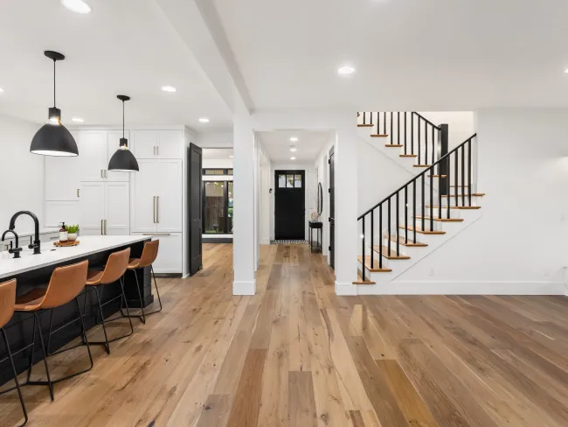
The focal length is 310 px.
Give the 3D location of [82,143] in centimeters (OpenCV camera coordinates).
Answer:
(-353, -123, 541)

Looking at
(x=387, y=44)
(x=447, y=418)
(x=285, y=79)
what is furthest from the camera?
(x=285, y=79)

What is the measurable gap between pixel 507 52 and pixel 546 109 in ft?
7.95

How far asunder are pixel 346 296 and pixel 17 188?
18.1ft

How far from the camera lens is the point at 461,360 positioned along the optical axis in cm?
262

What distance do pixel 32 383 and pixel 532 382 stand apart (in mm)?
3702

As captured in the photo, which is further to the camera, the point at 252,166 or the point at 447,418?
the point at 252,166

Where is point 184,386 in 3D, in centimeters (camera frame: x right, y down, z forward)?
(-73, 127, 227)

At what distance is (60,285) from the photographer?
2211 millimetres

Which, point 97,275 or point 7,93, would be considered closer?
point 97,275

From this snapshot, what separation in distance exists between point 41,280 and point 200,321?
5.16 ft

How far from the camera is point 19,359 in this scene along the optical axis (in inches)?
94.7

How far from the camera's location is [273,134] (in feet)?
19.3

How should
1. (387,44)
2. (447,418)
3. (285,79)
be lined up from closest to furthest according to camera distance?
1. (447,418)
2. (387,44)
3. (285,79)

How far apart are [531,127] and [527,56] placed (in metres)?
2.08

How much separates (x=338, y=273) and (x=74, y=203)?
475cm

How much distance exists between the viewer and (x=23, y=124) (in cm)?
509

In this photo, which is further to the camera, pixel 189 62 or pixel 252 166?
pixel 252 166

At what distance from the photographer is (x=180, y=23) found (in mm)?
2137

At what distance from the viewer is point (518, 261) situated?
4539 mm

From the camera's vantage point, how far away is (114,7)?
219cm

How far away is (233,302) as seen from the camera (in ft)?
13.8

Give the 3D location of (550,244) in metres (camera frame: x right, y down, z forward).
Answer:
(3.90, 0.46, 4.52)
